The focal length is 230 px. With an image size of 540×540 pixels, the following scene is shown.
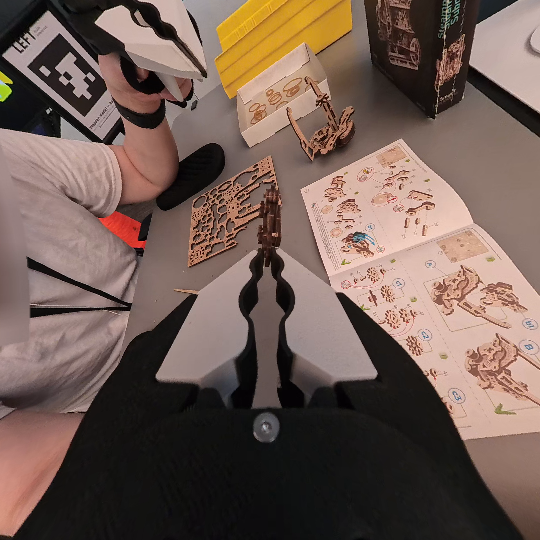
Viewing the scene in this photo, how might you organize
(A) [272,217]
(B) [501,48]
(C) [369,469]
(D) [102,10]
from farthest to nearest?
(B) [501,48] > (D) [102,10] > (A) [272,217] > (C) [369,469]

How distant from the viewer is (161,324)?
82 millimetres

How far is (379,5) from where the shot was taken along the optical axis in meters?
0.28

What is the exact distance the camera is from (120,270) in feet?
1.43

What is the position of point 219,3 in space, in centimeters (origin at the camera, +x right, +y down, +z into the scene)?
(-44.3, -232.1, 197.5)

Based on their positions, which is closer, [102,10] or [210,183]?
[102,10]

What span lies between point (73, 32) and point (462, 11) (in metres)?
1.04

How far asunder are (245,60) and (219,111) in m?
0.15

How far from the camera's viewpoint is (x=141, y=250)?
0.64 metres

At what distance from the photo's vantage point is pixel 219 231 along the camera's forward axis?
37.8 centimetres

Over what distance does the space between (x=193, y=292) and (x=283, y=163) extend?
10.12 inches

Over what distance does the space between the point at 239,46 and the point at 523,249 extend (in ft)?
1.87

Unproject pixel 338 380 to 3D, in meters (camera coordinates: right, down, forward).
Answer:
(0.019, 0.031, 0.063)

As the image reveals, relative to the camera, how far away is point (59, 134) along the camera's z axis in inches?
54.19

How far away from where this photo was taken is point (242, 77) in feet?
1.63

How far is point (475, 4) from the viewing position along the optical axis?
0.659 feet

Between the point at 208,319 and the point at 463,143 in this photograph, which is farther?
the point at 463,143

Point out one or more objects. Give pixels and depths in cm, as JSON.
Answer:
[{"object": "grey table", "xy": [292, 181], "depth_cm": 35.2}, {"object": "punched-out wooden sheet", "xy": [227, 216], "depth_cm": 38.3}, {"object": "yellow bin", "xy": [280, 29], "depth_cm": 43.9}, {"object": "half-built model", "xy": [327, 128], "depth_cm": 33.2}, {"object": "small wooden gear assembly", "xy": [270, 222], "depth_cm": 14.8}]
